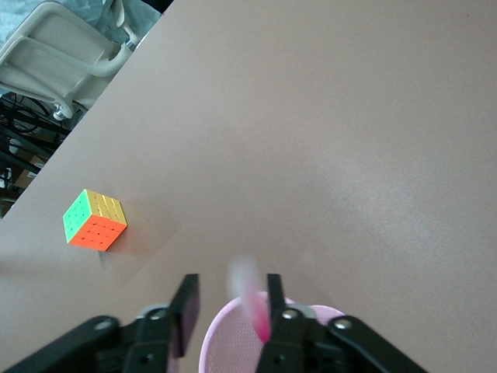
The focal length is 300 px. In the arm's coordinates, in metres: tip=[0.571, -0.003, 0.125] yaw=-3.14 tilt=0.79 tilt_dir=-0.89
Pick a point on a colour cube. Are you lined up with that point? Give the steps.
Colour cube: pixel (94, 219)
Spot straight below the gripper: (261, 309)
Offset right in the image ≈ -0.287 m
Offset up in the image ≈ 0.141 m
Image right, in the arm's axes = (cos(yaw), sin(yaw)) = (cos(-3.14), sin(-3.14)) = (-1.000, -0.002)
Image up, in the arm's axes = (-sin(yaw), cos(yaw)) = (0.002, -1.000)
Move = offset right × image right + offset up × image up = -0.287 × (-1.000, -0.002) + 0.141 × (0.002, -1.000) = (0.287, -0.140) m
New position = tip + move = (0.571, -0.003) + (0.287, -0.140) = (0.858, -0.143) m
Distance to move = √(0.287² + (-0.140)²) = 0.319 m
Lined up (within 0.02 m)? 0.319 ≥ 0.02, so no
